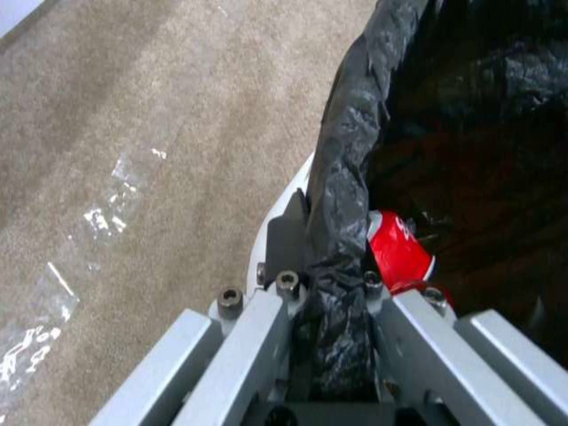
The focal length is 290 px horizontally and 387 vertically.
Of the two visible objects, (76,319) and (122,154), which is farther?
(122,154)

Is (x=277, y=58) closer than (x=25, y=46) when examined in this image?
No

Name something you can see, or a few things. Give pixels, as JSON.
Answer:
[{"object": "red can", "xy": [399, 252]}, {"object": "black bag", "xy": [343, 177]}]

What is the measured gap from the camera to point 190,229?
16.03 inches

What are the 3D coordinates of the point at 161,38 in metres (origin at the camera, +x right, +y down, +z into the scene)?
(-0.211, -0.227, 0.504)

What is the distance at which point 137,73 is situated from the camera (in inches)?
18.34

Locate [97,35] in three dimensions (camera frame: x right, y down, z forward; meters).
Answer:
(-0.300, -0.215, 0.467)

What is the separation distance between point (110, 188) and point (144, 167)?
0.048 metres

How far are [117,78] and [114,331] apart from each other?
0.957 ft

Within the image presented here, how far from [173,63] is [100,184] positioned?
0.204 metres

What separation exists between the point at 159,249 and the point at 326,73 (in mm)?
425

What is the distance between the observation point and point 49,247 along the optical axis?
0.348 meters

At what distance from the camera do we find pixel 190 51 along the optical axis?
514 millimetres

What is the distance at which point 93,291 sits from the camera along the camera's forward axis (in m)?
0.347

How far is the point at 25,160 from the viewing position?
0.371 meters

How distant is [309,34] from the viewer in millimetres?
632

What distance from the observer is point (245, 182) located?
46.1 centimetres

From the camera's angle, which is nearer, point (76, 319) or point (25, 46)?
point (76, 319)
